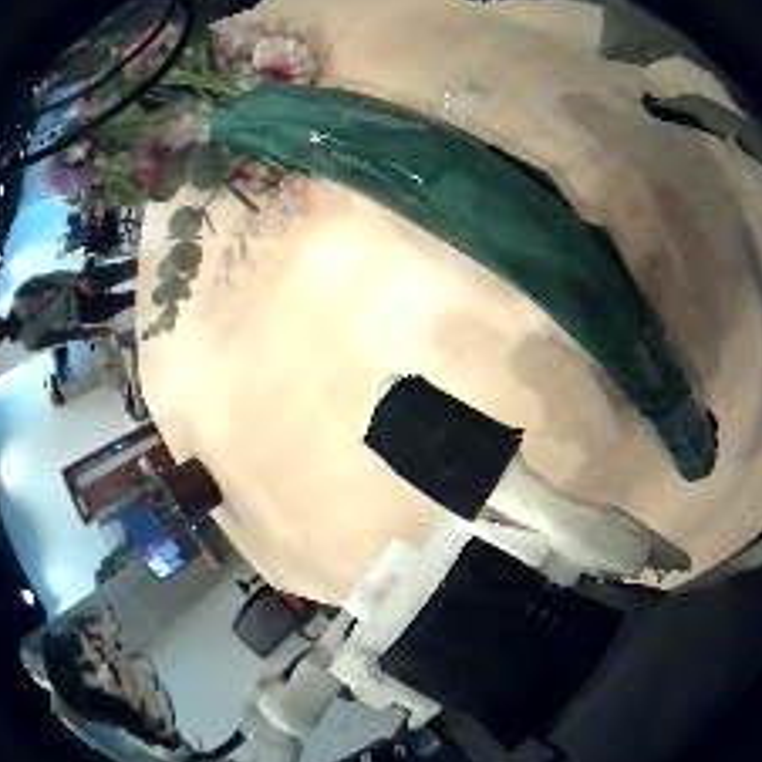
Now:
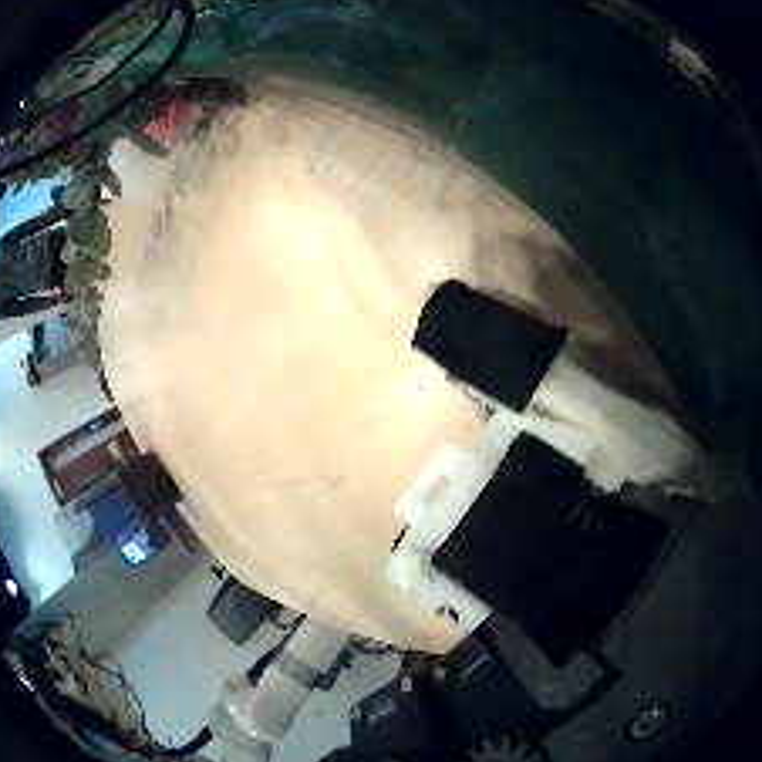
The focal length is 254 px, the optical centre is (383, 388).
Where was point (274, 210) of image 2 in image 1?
[344, 258]
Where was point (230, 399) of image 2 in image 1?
[301, 388]
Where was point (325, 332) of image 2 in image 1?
[381, 333]
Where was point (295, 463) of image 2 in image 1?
[352, 431]
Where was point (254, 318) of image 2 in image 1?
[328, 327]
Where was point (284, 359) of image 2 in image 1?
[351, 352]
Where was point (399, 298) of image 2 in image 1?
[425, 310]
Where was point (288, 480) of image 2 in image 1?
[345, 447]
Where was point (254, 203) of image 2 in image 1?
[328, 252]
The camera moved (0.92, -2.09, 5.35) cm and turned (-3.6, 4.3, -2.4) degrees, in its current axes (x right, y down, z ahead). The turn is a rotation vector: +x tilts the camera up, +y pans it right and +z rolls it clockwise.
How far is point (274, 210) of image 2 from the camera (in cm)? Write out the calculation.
Match in image 1: (344, 258)
Lens distortion: too large to triangulate
Estimated depth ≈ 7.3 cm
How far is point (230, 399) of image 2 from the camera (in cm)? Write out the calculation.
Match in image 1: (301, 388)
Lens distortion: too large to triangulate
Estimated depth ≈ 13.0 cm
